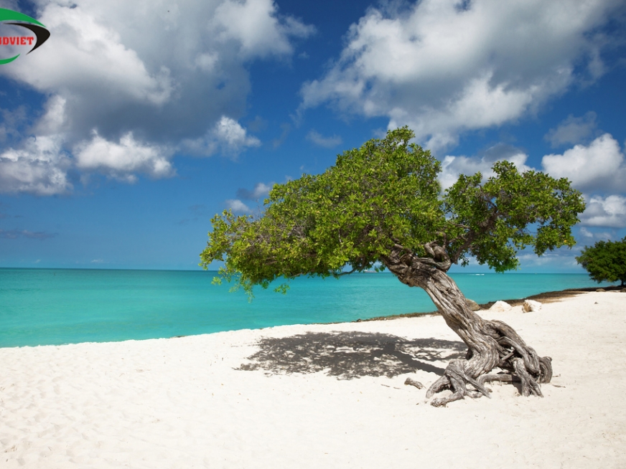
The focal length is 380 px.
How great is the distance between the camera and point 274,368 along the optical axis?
11.1m

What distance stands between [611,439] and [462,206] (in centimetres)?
548

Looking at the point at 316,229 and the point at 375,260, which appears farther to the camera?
the point at 375,260

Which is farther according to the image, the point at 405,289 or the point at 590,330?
the point at 405,289

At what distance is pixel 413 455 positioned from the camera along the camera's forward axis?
5.71 metres

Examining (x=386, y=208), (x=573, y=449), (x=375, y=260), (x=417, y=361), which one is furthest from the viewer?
(x=417, y=361)

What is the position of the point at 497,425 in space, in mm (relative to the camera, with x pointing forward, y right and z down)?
(6851, 3328, 3460)

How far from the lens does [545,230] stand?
9165 mm

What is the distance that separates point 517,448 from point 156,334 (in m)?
20.7

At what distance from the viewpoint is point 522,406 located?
25.7 feet

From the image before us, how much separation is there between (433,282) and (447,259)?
0.75 meters

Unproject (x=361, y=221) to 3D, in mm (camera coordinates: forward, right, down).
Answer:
(7849, 1009, -262)

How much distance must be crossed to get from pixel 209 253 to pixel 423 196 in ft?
18.4

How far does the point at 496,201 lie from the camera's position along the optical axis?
9213 mm

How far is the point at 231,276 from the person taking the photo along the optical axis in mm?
10356

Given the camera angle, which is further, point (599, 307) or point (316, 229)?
point (599, 307)

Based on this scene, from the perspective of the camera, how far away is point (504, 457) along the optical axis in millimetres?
5618

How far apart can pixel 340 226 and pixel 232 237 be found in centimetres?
307

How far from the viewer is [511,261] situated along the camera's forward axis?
35.9ft

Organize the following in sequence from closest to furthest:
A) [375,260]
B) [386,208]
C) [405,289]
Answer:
[386,208] < [375,260] < [405,289]

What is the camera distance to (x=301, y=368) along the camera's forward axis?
11.1 m

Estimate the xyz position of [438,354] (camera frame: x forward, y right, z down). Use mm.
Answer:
(12599, 4199, 4012)

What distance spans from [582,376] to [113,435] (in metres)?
10.8
